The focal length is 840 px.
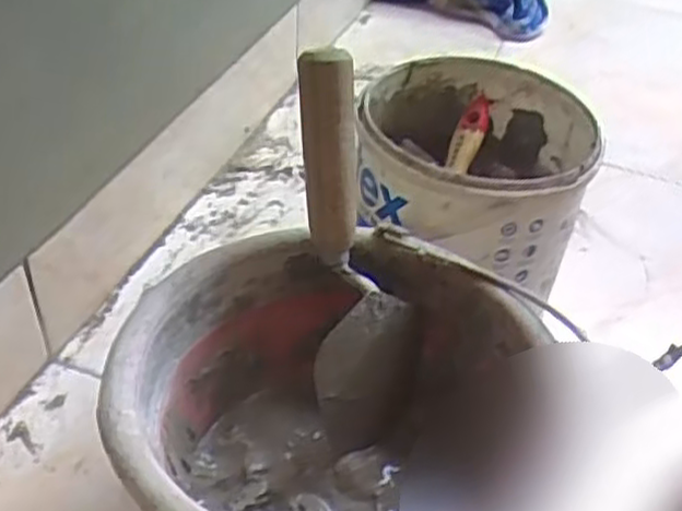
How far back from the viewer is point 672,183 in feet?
2.936

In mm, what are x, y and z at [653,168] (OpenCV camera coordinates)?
(343, -96, 918)

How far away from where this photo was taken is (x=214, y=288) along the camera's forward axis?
1.693ft

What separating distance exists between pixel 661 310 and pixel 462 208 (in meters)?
0.271

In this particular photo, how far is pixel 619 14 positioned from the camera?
1.156 m

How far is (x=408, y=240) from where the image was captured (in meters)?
0.537

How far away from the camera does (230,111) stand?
85.1 centimetres

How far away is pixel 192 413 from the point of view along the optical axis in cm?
52.6

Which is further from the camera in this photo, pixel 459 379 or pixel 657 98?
pixel 657 98

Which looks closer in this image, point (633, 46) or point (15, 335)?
point (15, 335)

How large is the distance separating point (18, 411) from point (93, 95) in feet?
0.996

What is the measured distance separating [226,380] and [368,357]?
0.097 meters

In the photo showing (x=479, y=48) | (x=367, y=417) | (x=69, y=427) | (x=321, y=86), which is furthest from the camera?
(x=479, y=48)

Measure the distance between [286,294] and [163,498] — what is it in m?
0.189

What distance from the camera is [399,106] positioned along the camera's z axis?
2.206ft

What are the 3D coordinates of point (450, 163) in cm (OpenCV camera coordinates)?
(8.8, -7.4, 67.0)

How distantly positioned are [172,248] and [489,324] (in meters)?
0.337

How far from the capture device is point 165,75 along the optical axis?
762 mm

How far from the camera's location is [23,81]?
71.8 cm

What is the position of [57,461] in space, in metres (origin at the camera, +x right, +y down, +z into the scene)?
(-0.194, 0.141, 0.573)

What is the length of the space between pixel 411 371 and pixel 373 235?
93 millimetres

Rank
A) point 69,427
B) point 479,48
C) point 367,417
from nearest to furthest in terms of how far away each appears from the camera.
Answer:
1. point 367,417
2. point 69,427
3. point 479,48

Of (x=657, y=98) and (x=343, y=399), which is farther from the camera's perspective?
(x=657, y=98)
